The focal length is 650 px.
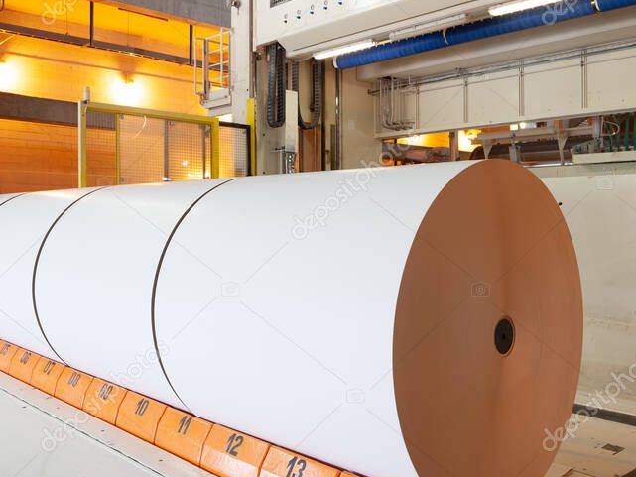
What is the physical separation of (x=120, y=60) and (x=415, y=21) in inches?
454

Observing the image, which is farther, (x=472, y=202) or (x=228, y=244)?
(x=228, y=244)

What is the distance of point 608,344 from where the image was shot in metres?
4.73

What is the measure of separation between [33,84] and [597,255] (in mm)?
12582

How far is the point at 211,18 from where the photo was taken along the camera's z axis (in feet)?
45.2

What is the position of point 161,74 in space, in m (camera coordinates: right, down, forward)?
(-3.87, -4.03, 16.03)

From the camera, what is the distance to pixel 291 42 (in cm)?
640

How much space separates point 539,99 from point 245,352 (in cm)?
448

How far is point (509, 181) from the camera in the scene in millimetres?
2253

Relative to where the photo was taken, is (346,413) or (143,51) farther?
(143,51)

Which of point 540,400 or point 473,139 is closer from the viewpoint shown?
point 540,400

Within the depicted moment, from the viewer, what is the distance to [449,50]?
6.22m

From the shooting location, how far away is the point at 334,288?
2092 millimetres

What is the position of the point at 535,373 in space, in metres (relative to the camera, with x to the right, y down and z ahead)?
(0.78, 0.49, 2.39)

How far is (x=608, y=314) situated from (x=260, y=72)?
4062mm

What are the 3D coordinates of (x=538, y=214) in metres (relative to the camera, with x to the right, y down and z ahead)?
(0.79, -0.09, 2.37)

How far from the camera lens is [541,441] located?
95.7 inches

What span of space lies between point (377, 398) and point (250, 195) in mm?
1109

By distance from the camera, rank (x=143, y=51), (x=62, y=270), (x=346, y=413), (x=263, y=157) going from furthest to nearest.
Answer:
(x=143, y=51), (x=263, y=157), (x=62, y=270), (x=346, y=413)

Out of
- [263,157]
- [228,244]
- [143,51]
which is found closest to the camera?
[228,244]

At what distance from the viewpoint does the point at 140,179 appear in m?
6.42

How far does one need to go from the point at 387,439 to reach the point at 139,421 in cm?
163

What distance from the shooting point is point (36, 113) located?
39.8ft
